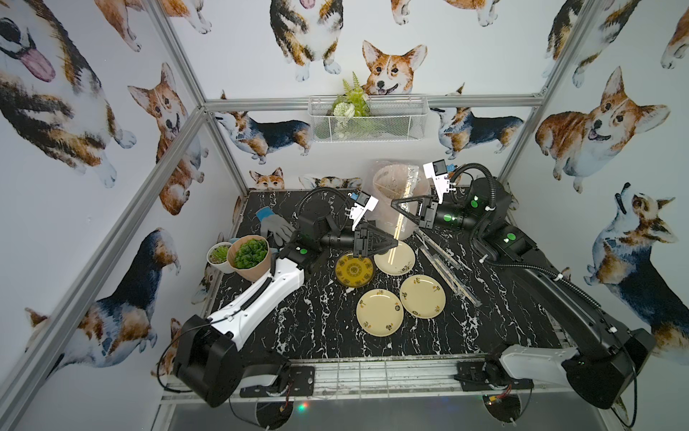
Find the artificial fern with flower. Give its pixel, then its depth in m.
(352, 113), 0.831 m
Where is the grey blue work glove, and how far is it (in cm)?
(281, 230), 106.4 cm
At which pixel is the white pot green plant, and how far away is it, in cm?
(217, 253), 90.1 cm
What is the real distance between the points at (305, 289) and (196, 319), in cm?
51.9
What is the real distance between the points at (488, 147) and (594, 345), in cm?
88.3
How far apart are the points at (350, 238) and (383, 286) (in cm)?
39.8
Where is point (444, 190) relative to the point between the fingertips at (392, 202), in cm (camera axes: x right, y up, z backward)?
10.9, 2.4, 3.7
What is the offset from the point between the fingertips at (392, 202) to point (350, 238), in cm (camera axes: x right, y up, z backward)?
-9.7, -8.1, 0.4
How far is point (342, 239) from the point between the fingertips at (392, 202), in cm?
14.1
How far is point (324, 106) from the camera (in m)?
0.931
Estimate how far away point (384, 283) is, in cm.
94.5
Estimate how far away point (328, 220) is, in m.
0.558
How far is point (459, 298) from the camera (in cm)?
91.1
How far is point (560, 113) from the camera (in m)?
0.906
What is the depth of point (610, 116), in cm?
73.0
